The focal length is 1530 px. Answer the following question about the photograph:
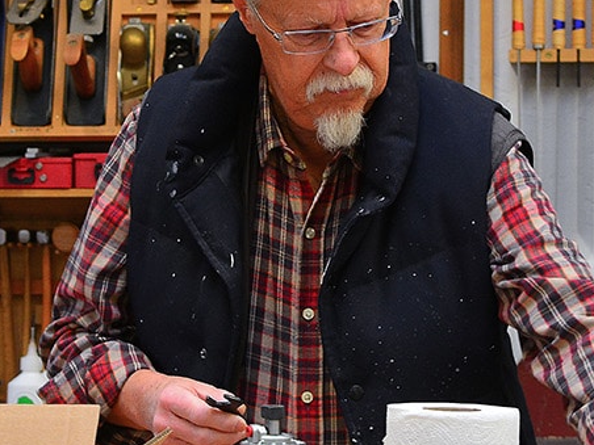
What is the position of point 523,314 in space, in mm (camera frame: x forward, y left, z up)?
(2043, -298, -121)

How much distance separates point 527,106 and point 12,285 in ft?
4.50

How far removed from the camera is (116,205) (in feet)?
7.30

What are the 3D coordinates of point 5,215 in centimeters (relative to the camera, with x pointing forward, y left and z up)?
(388, 74, 2)

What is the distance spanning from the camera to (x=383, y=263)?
82.8 inches

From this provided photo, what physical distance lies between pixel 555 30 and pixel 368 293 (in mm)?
1870

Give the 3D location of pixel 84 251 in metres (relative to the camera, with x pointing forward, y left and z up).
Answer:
(2.22, 0.31, -0.04)

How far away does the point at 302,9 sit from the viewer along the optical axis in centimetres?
200

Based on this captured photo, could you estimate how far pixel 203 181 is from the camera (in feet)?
7.05

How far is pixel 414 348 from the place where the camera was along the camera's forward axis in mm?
2080

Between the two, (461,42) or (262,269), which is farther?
(461,42)

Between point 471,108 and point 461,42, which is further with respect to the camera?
point 461,42

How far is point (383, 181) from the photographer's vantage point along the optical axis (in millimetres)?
2079

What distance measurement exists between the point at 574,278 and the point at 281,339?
0.42 metres

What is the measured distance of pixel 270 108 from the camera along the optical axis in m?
2.19

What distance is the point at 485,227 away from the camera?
6.88 feet

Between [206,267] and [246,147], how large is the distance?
19cm

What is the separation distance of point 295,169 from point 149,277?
0.85ft

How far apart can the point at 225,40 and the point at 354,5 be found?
0.27m

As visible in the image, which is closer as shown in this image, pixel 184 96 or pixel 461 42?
pixel 184 96

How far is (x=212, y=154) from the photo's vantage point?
2165mm
